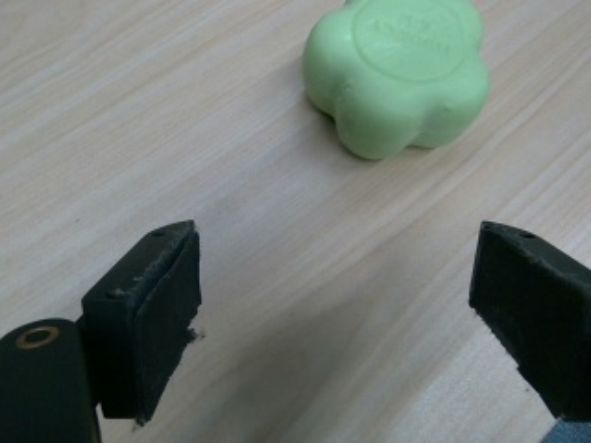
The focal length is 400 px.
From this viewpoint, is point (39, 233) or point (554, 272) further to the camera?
point (39, 233)

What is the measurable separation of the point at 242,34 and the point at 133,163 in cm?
7.4

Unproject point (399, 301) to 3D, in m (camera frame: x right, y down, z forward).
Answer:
(0.036, 0.028, 0.139)

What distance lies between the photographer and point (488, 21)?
18.3cm

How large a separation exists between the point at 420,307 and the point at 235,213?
0.073 meters

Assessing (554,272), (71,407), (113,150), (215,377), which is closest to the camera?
(71,407)

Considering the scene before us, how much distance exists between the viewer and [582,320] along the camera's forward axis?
0.212 ft

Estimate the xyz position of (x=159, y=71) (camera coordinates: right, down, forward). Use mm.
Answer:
(-56, -62, 165)

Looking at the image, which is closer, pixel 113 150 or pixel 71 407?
pixel 71 407

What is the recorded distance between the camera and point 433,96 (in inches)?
4.93

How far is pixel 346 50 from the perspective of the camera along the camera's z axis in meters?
0.129

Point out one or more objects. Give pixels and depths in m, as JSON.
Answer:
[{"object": "green flower-shaped soap", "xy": [398, 74], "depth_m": 0.126}]

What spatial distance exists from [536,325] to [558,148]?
118 mm

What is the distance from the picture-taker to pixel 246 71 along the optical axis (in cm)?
16.7

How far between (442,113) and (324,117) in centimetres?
4.9

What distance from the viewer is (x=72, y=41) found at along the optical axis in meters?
0.168

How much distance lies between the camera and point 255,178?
15.1 centimetres

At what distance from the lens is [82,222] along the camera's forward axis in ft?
0.469
